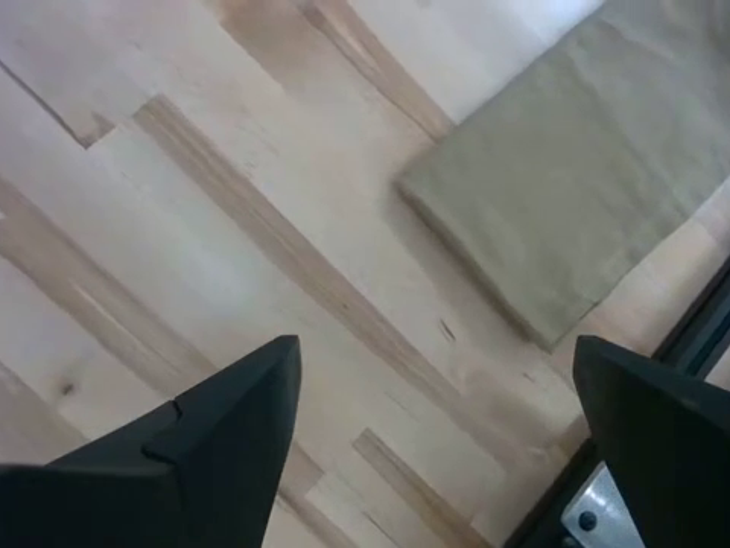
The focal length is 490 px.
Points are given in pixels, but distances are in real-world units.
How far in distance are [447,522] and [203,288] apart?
16.8cm

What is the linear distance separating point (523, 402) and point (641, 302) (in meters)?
0.094

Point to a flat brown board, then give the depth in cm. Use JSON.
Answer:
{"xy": [607, 168], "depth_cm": 26.7}

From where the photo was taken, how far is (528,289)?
0.250 meters

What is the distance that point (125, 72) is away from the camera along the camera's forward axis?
244 millimetres

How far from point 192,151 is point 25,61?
3.25 inches

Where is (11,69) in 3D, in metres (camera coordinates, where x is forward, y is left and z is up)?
(0.237, 0.160, 0.093)

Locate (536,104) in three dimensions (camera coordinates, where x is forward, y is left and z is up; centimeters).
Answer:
(26.5, -9.4, 9.3)

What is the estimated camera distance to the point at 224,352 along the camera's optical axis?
0.238 m

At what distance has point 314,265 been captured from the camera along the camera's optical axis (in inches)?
9.74

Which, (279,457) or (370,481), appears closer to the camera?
(279,457)

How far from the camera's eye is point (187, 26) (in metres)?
0.249

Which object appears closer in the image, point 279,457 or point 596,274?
point 279,457

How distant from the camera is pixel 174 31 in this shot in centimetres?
24.8

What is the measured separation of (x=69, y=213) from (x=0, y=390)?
82mm

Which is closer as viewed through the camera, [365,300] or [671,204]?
[365,300]

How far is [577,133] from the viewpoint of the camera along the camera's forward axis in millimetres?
267

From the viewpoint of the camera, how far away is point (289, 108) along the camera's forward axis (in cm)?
25.3
